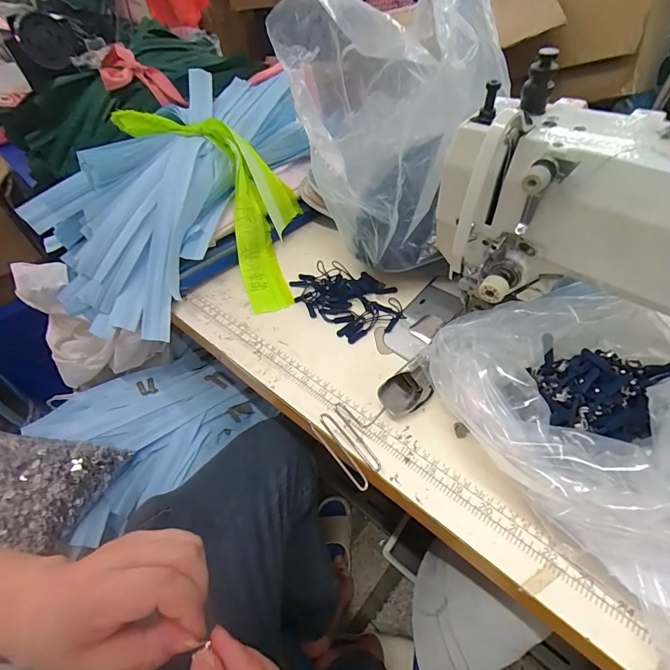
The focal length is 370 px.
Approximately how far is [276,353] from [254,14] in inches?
101.10

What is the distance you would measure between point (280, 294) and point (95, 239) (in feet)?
0.705

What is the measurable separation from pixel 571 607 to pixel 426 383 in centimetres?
19.5

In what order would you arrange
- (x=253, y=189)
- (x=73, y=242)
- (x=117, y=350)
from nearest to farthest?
(x=73, y=242)
(x=253, y=189)
(x=117, y=350)

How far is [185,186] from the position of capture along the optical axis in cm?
47.0

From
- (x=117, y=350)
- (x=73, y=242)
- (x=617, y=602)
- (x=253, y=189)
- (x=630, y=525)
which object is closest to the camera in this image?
(x=630, y=525)

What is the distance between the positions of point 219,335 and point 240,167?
0.244m

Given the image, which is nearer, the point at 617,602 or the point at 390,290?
the point at 617,602

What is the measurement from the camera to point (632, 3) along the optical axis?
881mm

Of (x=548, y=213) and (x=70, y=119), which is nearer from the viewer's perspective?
(x=548, y=213)

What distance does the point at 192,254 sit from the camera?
1.536 ft

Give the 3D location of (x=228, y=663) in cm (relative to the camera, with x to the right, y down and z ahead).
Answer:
(-6.3, 19.5, 21.7)

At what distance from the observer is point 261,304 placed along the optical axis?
473 millimetres

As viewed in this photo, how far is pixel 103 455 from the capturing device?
532 mm

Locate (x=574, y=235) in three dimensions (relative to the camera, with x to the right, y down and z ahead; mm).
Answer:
(170, -71, 260)

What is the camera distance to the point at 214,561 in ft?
1.413

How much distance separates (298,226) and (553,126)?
1.241 ft

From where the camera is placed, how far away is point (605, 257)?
0.256 metres

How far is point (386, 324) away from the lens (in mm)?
436

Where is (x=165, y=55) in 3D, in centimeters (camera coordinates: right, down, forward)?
(-26.7, -43.9, 57.3)

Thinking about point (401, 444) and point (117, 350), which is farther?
point (117, 350)

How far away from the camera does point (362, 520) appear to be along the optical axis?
3.061ft

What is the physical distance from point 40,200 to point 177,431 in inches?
14.72
